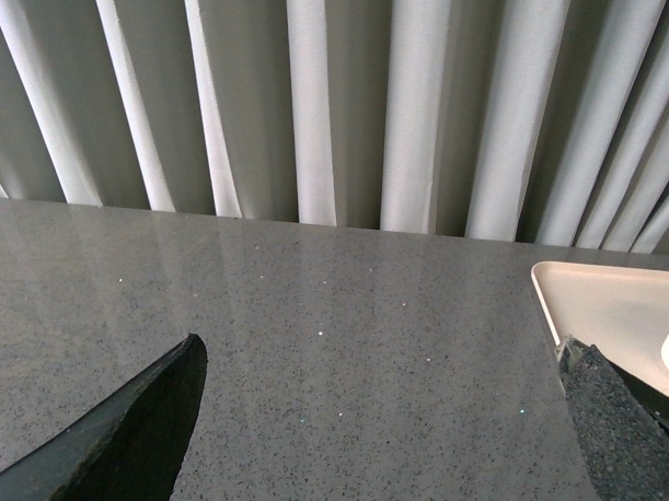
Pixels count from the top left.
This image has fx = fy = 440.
(1) Tell me how far into the scene the plate at (604, 302) sits, measured from the camera. No need to be exact.
Solution: 52 cm
(2) Tell me how far into the scene the spot at pixel (326, 344) sits, measured from the camera. No need to be exact.
Solution: 46 cm
(3) Tell me how far into the scene the spot at pixel (483, 92) sits, measured from the camera. No need to be exact.
Solution: 57 cm
(4) Tell me how far into the scene the spot at pixel (668, 269) sits, measured from the camera. No need to be exact.
Solution: 58 cm
(5) Tell me how far into the scene the spot at pixel (578, 259) sits, measured from the camera. No need to be exact.
Solution: 61 cm
